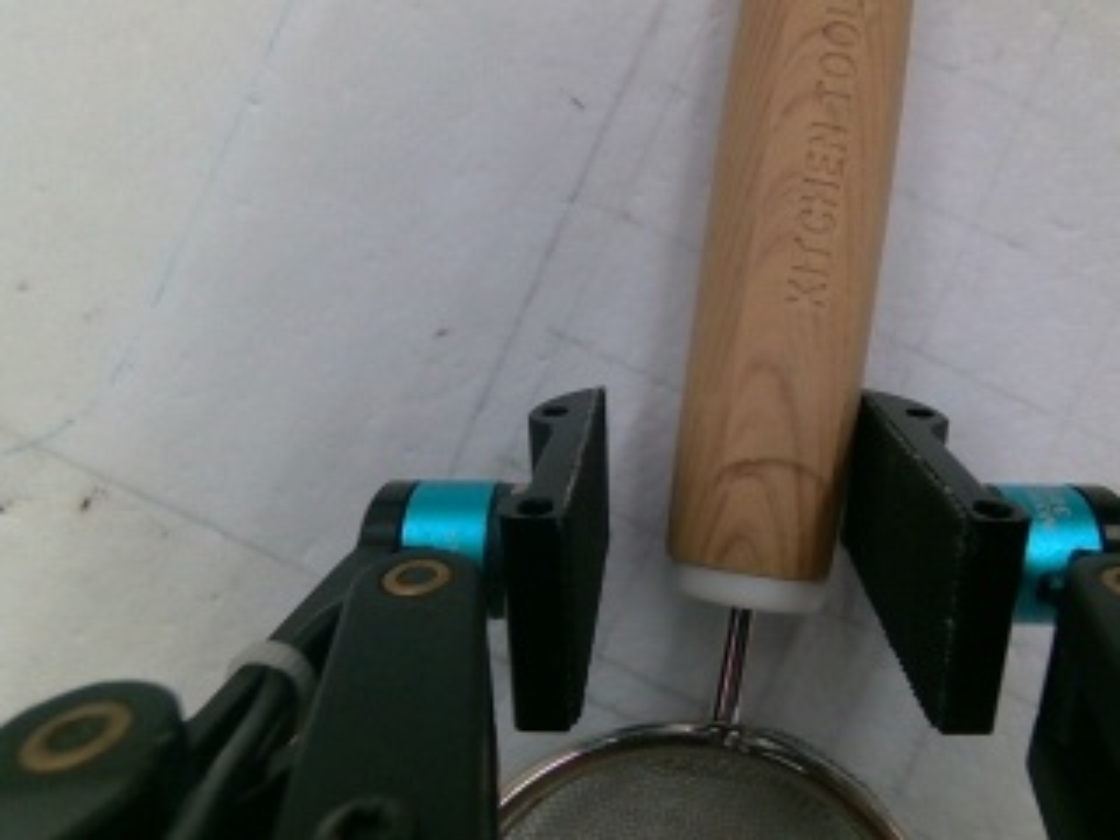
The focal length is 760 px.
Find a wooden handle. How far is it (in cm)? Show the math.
Location: (803, 166)
Opposite edges: (703, 270), (873, 294)
Apparent size = √((873 − 703)² + (294 − 270)²) = 172 px
Physical size ≈ 2.1 cm
Distance from the camera = focal length × physical size / apparent size = 760 × 2.1 / 172 = 9.3 cm
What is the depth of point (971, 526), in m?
0.066
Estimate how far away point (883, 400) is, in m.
0.087
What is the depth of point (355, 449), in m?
0.108
